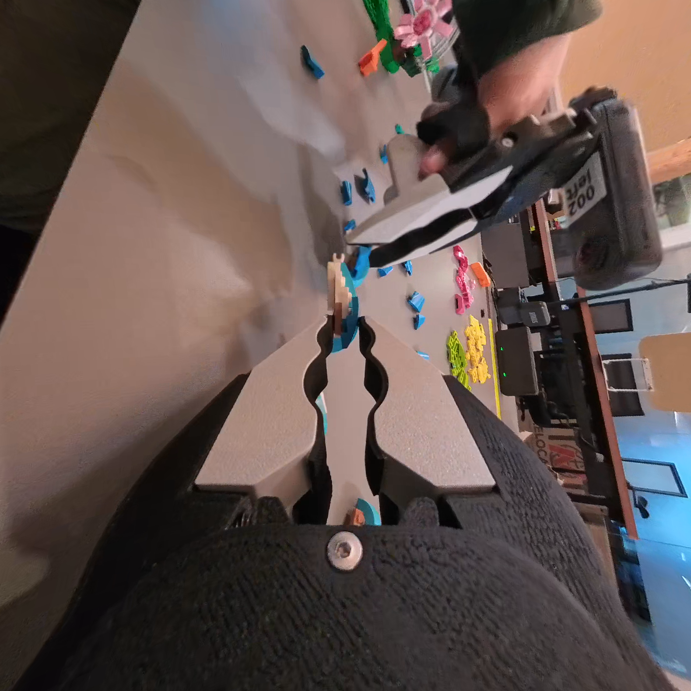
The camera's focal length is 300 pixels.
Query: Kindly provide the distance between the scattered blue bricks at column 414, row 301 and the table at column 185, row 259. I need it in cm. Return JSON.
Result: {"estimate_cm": 22.3}
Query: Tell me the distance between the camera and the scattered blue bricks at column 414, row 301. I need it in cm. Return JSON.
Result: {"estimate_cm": 30.4}
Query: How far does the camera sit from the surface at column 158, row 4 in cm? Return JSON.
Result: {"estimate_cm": 13.9}
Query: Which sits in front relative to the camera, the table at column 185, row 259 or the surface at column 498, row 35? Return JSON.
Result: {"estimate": "table at column 185, row 259"}
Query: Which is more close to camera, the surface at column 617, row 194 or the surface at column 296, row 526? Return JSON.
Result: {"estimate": "surface at column 296, row 526"}
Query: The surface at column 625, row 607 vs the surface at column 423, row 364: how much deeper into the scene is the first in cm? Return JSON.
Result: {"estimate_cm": 256.2}
